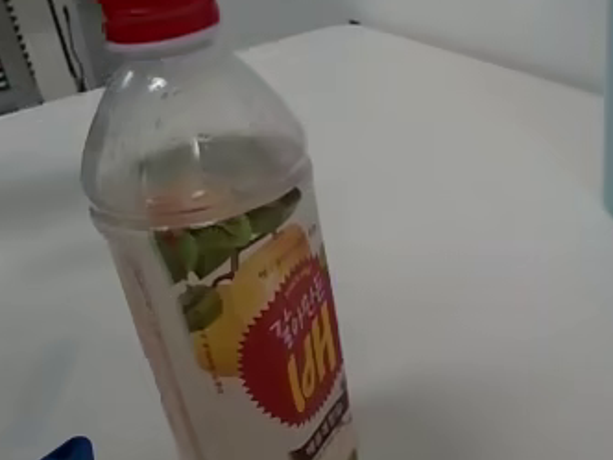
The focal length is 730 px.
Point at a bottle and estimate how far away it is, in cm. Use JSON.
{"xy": [205, 200], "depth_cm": 19.2}
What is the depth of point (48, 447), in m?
0.329
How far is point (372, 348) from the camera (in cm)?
36.4
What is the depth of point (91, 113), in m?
0.754
